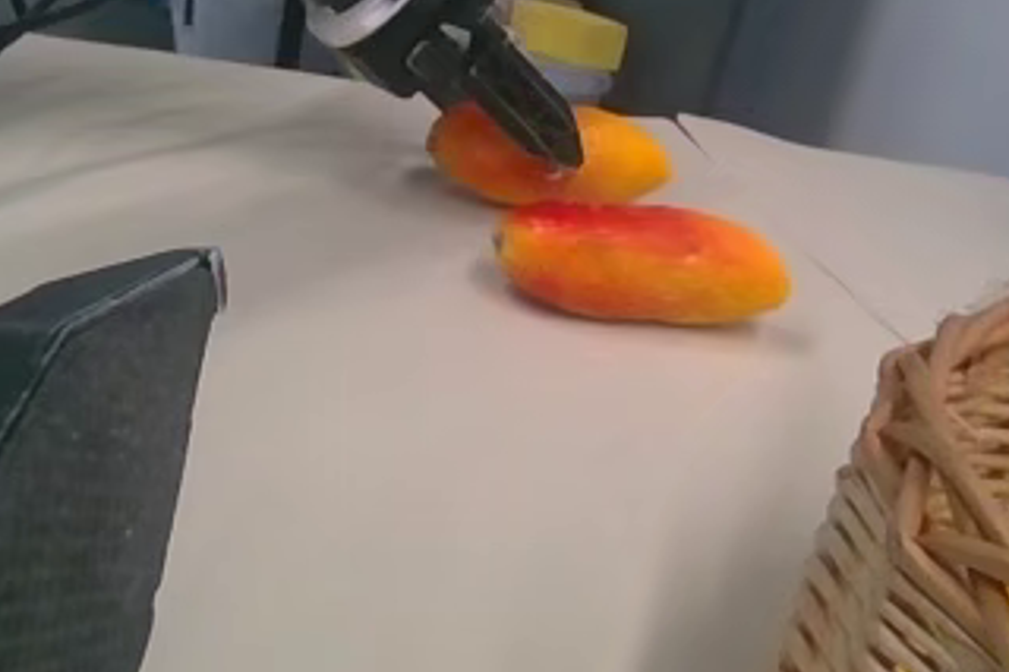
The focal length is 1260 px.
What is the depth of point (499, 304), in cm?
45.9
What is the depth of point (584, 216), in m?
0.45
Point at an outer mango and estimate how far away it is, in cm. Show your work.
Pixel: (679, 266)
Edges: (498, 259), (782, 269)
Size in pixels = √((782 - 498)² + (269 - 259)²) = 284 px
Actual size ≈ 10.8 cm
Depth = focal length · actual size / size in pixels = 1260 · 10.8 / 284 = 47.9 cm
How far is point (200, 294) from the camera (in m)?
0.10
